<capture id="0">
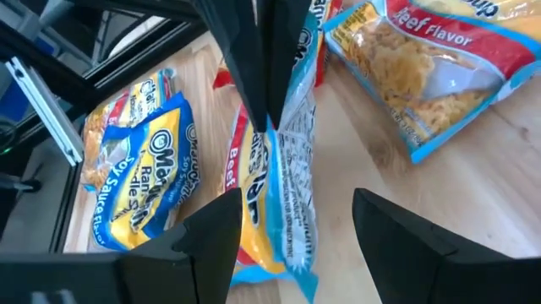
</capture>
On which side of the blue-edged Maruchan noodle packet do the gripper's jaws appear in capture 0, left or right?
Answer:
Left.
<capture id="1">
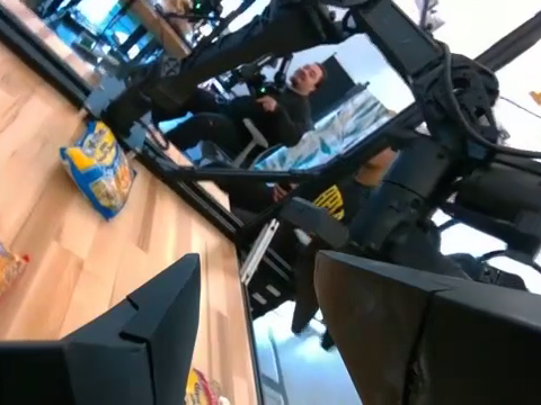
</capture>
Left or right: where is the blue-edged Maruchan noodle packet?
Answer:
Left.
